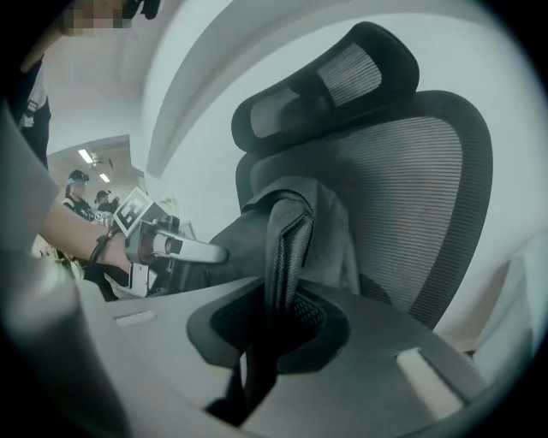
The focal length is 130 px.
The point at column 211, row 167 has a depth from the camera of 56.0 centimeters.
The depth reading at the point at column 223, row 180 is 52.1 centimeters.
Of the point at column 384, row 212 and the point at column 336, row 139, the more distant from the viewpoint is the point at column 336, row 139.
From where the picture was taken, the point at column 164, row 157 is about 103.1 centimeters away.
